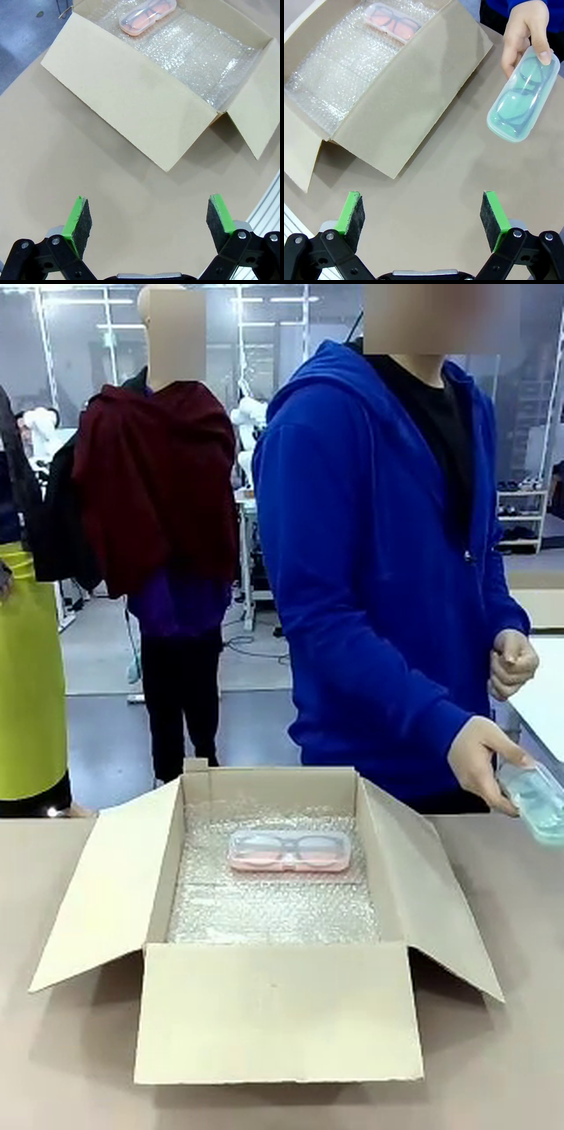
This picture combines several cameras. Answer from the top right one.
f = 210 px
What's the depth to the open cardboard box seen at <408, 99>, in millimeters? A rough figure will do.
Approximately 339 mm
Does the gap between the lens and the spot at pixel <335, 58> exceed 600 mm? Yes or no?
No
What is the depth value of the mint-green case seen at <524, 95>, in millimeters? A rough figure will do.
Approximately 243 mm
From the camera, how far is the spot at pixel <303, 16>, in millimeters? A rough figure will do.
Approximately 375 mm
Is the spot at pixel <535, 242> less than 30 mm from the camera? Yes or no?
No
